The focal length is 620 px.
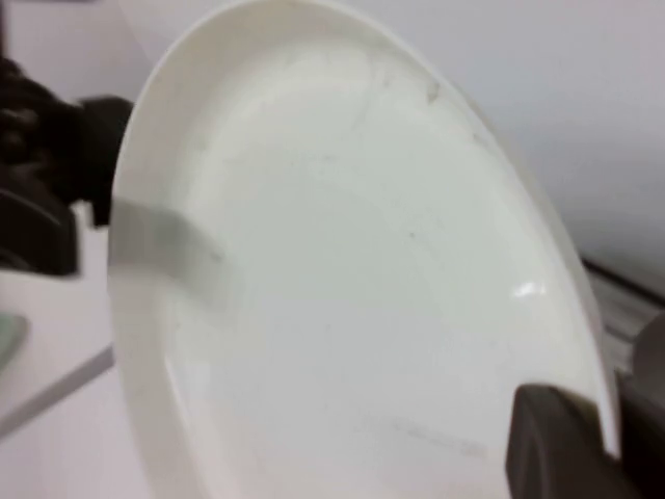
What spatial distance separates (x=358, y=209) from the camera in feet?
0.53

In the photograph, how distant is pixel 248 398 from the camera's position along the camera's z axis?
21.2 cm

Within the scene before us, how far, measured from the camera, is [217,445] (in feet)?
0.75

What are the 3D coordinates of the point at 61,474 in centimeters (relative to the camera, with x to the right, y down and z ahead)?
(-25.5, 21.2, 61.4)

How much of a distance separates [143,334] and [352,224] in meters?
0.12

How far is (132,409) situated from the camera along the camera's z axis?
0.24 m

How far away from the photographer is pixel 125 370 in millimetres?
247

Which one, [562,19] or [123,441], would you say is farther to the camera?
[123,441]

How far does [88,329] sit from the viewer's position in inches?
29.40

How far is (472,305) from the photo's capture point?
0.14m

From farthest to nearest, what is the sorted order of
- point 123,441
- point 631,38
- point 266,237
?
1. point 123,441
2. point 631,38
3. point 266,237

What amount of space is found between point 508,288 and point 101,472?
55.9 centimetres

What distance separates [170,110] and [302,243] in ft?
0.21

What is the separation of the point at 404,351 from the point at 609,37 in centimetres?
35.7

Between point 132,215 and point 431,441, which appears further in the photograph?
point 132,215

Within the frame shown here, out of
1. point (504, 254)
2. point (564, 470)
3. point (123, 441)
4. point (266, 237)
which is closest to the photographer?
point (564, 470)

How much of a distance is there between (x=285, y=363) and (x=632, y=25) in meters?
0.34

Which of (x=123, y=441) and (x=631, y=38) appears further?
(x=123, y=441)

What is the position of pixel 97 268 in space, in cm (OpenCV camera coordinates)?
(-30.0, 1.6, 83.2)

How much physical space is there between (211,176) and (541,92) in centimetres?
35.9

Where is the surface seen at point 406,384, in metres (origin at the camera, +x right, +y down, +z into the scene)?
(0.021, 0.032, 0.158)

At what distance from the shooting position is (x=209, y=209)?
0.714ft

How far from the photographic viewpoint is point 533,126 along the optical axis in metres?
0.51
